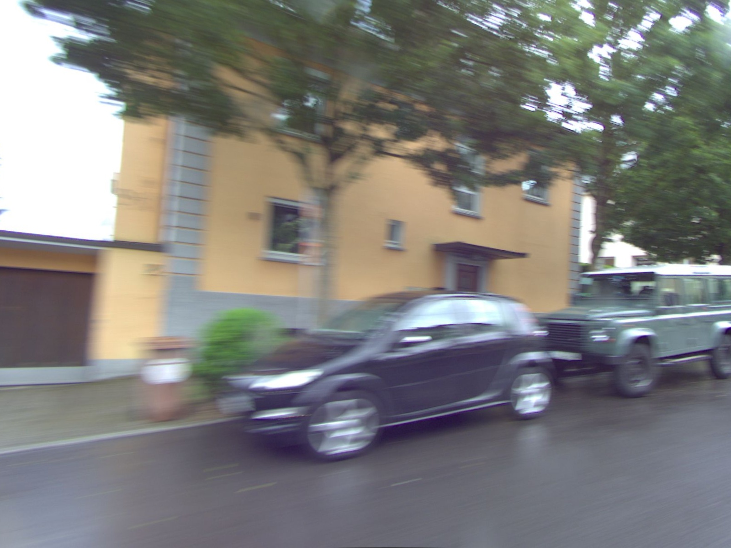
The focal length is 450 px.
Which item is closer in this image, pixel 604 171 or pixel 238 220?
pixel 238 220

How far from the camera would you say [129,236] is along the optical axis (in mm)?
9572

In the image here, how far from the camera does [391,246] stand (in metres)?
11.7

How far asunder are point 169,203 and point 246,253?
1.74 meters

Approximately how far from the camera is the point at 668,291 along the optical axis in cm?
674

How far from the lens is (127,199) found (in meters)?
9.53

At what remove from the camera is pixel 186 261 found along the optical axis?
9224 millimetres

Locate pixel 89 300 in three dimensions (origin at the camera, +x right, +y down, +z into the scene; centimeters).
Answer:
(-556, 52, 945)

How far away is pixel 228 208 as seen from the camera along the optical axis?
9.67 meters

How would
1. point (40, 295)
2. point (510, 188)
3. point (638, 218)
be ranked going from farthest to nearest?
point (510, 188)
point (638, 218)
point (40, 295)

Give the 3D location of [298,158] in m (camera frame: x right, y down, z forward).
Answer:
(-0.96, -1.60, 6.59)

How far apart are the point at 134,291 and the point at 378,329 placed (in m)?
5.35

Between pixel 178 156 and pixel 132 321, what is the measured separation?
3.20 m

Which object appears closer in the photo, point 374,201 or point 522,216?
point 374,201

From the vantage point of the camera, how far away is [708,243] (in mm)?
13758

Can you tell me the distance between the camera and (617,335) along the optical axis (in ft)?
20.3

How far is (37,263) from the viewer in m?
8.79

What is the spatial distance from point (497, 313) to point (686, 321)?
13.7 feet

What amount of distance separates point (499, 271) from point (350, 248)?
205 inches

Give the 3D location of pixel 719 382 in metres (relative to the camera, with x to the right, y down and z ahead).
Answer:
(5.93, 1.75, 7.19)

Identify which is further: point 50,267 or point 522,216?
point 522,216

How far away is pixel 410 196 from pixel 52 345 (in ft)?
27.8

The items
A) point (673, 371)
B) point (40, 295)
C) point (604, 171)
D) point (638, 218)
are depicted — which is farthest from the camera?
point (638, 218)
